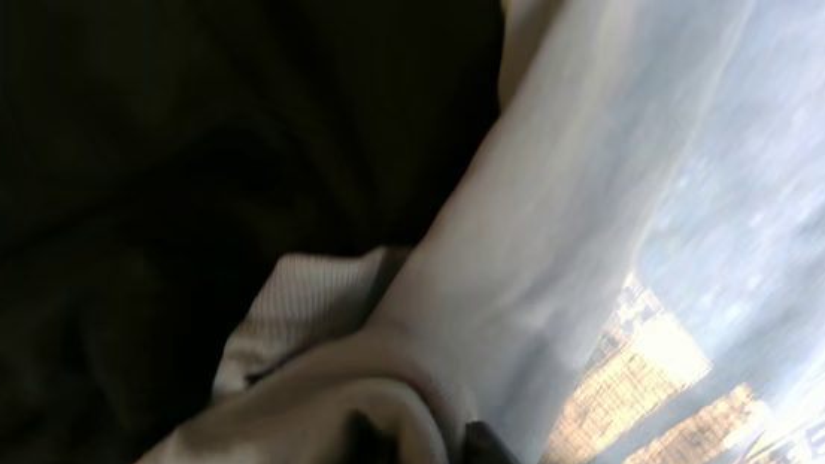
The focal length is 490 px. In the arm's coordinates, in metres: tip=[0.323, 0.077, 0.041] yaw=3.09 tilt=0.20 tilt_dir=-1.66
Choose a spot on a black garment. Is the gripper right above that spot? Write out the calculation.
Black garment: pixel (196, 136)
Spot straight below the gripper: (426, 441)
Error right in the picture ≈ -0.054 m
Error up in the picture ≈ 0.057 m
Picture right, in the arm's axes = (cos(yaw), sin(yaw)) = (cos(3.09), sin(3.09)) = (-0.999, 0.052)
Picture up, in the arm's axes = (-sin(yaw), cos(yaw)) = (-0.052, -0.999)
Move = error right × picture right + error up × picture up = -0.054 × (-0.999, 0.052) + 0.057 × (-0.052, -0.999) = (0.051, -0.060) m
New position = tip + move = (0.323, 0.077) + (0.051, -0.060) = (0.374, 0.017) m
Distance to move = √(0.051² + (-0.060)²) = 0.079 m
Lined up (within 0.02 m)? 0.079 ≥ 0.02, so no
